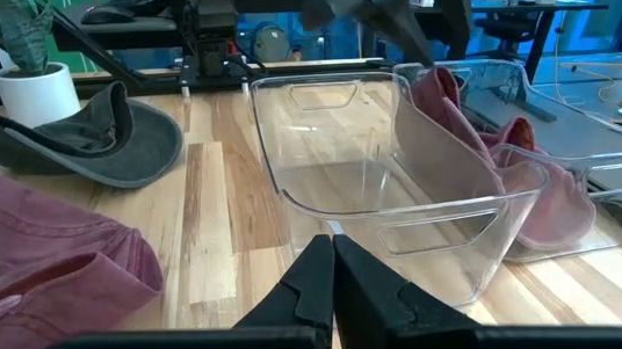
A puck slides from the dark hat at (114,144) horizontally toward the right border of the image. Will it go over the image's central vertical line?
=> Yes.
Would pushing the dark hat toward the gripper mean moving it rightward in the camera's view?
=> Yes.
